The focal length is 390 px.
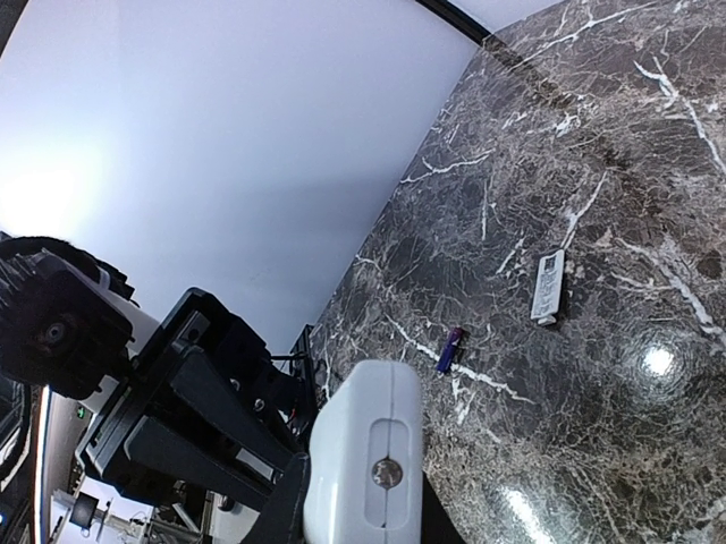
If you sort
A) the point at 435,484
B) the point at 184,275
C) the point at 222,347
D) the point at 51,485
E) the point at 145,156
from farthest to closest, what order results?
the point at 51,485 → the point at 184,275 → the point at 145,156 → the point at 222,347 → the point at 435,484

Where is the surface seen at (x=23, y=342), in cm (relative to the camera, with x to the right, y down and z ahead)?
(-9.0, 1.9, 7.8)

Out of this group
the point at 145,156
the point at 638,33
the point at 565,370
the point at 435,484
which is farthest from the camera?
the point at 145,156

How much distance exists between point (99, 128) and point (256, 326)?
534mm

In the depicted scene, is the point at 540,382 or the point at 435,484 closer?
the point at 435,484

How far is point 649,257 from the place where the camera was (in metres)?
0.19

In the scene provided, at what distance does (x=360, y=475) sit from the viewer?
58 millimetres

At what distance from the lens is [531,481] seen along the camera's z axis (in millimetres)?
193

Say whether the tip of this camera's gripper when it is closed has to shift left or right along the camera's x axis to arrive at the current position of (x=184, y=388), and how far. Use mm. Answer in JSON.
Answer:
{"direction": "left", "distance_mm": 65}

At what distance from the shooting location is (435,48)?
26.74 inches

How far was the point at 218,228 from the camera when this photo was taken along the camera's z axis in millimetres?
725

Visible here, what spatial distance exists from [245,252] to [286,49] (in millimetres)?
404

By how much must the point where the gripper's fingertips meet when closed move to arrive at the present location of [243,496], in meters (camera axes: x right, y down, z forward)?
(-0.040, 0.029, 0.027)

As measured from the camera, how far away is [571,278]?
0.24 m

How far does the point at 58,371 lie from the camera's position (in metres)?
0.09

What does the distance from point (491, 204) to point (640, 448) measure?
0.29 m

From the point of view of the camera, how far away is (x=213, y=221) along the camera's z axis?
0.72 meters

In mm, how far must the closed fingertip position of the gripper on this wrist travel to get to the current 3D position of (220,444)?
98

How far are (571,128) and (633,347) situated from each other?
225mm

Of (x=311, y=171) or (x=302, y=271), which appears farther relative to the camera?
(x=302, y=271)

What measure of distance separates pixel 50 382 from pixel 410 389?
106 millimetres

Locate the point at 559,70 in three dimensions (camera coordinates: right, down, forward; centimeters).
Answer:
(23.5, -22.9, 35.6)

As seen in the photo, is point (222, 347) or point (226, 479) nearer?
point (226, 479)

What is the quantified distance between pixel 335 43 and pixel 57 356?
72.8 centimetres

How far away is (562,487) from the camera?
0.17 metres

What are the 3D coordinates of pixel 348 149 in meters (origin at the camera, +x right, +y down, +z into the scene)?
(-0.006, -0.235, 0.713)

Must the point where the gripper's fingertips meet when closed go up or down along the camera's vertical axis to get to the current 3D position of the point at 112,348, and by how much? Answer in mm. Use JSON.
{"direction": "up", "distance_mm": 26}
